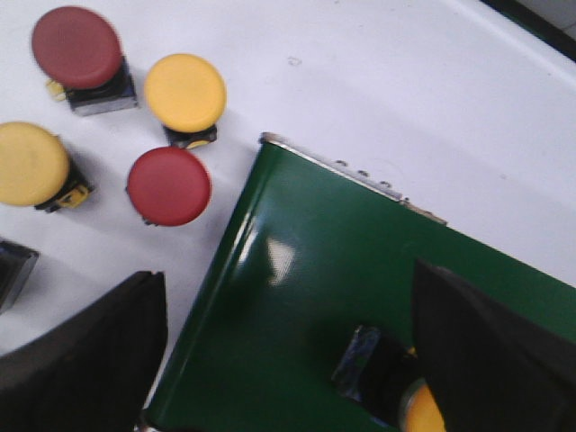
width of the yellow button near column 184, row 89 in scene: 3.7cm
